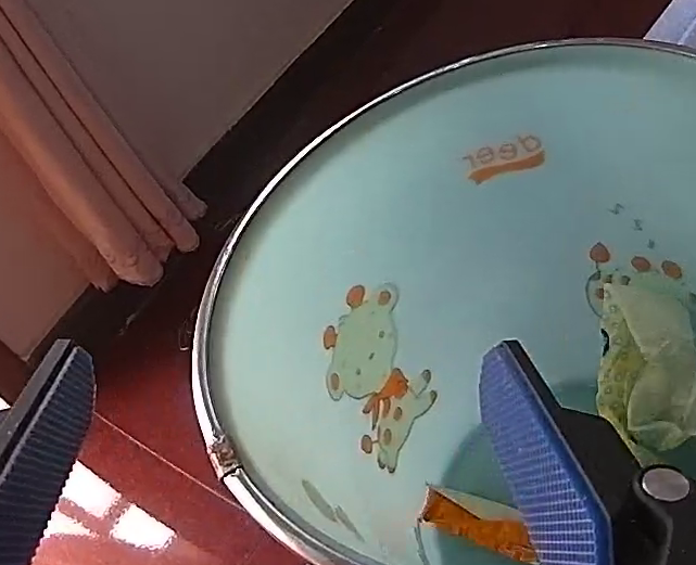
**Question:** What is the depth value of the spot at pixel (129, 357)? [centimeters] Format: JSON
**Answer:** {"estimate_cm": 113.0}

**Question:** What's the z-distance of the spot at pixel (98, 496) from the camera? [centimeters] Format: JSON
**Answer:** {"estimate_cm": 95.2}

**Question:** Which is farther out, the spot at pixel (184, 15) or the spot at pixel (484, 269)? Format: JSON
**Answer:** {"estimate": "spot at pixel (184, 15)"}

**Question:** Out of the spot at pixel (410, 262) and the spot at pixel (150, 258), which is closer in? Format: JSON
**Answer:** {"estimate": "spot at pixel (410, 262)"}

